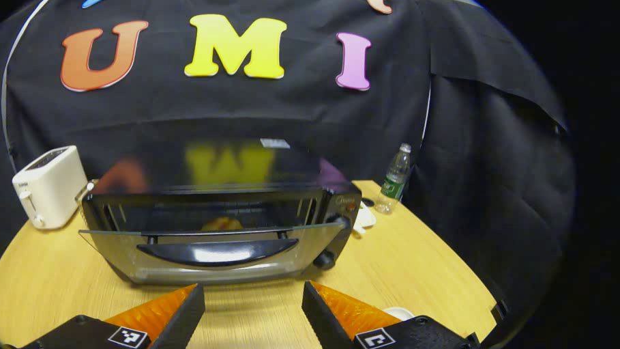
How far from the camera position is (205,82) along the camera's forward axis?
1.872ft

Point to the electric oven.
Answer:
[217,228]

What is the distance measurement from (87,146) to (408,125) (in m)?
1.271

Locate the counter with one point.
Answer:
[43,273]

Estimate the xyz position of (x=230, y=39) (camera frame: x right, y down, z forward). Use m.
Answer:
(-0.219, -0.510, 0.553)

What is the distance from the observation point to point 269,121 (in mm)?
700

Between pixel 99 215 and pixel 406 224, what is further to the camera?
pixel 406 224

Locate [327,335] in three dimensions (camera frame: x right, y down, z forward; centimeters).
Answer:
(1.5, 9.5, 8.6)

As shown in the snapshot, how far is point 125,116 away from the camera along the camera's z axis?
0.473 metres

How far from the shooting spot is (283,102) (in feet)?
2.289

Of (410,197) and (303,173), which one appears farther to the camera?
(410,197)

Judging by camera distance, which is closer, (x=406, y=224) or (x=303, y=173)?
(x=303, y=173)

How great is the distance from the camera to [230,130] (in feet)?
2.153

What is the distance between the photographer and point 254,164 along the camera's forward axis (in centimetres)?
28.2

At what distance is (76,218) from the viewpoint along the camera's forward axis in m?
0.279

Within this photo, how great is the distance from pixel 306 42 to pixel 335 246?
2.430ft

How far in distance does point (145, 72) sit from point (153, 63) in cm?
4.1

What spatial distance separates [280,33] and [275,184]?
68.5 centimetres

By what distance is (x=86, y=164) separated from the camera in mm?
432
